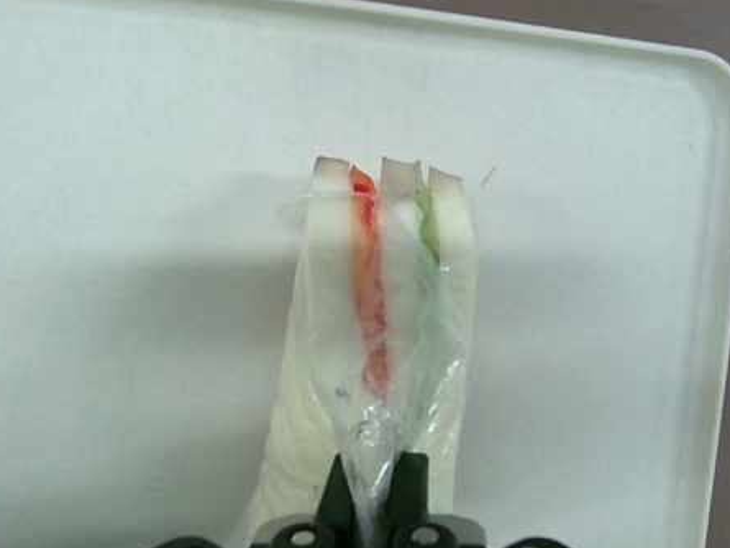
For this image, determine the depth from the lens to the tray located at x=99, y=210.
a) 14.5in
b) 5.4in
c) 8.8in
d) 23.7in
c
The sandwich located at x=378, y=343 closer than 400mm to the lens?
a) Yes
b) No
a
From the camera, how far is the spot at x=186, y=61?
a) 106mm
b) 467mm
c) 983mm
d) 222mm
d
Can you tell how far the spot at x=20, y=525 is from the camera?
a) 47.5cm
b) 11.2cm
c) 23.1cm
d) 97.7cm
c
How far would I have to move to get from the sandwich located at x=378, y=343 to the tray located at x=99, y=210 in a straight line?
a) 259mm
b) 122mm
b
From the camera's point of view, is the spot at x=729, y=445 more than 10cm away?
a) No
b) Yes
b
